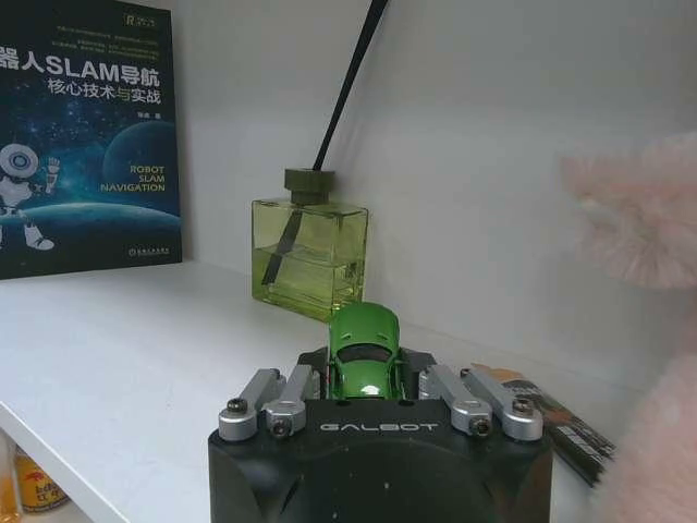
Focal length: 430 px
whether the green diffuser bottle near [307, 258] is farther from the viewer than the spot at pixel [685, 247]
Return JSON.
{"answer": true}
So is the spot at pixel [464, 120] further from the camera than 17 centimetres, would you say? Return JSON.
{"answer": true}
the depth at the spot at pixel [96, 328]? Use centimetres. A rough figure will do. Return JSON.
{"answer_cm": 30}
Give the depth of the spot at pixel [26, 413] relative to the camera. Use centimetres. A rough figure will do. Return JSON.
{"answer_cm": 21}
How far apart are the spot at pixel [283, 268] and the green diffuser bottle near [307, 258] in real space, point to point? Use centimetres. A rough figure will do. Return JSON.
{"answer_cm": 3}
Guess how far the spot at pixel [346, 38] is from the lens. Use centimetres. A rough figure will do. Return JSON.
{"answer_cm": 33}
